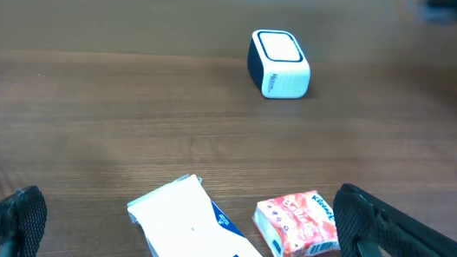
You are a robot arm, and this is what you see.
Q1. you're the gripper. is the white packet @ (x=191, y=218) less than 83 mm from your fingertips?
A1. no

